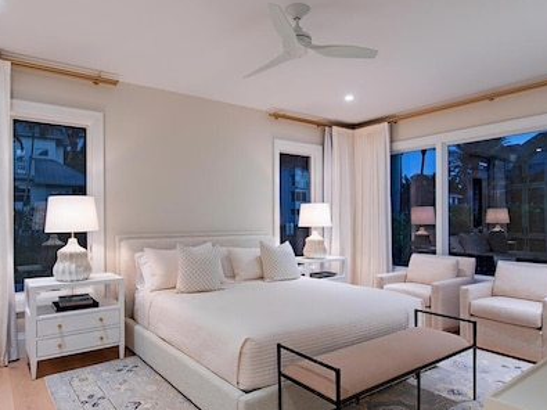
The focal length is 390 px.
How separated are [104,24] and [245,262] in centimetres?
254

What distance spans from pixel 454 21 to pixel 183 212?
10.1 ft

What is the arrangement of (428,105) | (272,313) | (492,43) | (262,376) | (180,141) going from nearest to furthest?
1. (262,376)
2. (272,313)
3. (492,43)
4. (180,141)
5. (428,105)

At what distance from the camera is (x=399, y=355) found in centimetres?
236

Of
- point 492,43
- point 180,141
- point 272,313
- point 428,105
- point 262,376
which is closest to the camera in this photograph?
point 262,376

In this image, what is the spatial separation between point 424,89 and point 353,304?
2780mm

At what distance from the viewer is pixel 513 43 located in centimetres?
347

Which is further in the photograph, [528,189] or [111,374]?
[528,189]

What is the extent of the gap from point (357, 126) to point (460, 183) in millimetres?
1724

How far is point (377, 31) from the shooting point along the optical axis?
10.3 feet

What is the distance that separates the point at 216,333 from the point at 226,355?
0.18 metres

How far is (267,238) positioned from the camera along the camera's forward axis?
15.8 feet

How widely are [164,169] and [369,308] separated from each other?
8.53 ft

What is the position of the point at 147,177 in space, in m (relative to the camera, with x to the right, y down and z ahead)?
(-1.39, -0.29, 4.09)

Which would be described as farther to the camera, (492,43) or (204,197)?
(204,197)

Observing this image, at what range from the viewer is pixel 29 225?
3.46m

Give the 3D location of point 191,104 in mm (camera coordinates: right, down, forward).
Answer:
(-975, -1166, 4479)

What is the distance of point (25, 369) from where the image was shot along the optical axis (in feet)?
9.85

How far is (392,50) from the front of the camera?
138 inches

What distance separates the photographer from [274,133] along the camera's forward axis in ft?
17.5

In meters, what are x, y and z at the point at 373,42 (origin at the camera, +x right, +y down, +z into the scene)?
(0.79, -1.32, 3.32)

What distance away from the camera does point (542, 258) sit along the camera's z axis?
4475 mm

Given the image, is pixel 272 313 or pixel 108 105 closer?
pixel 272 313
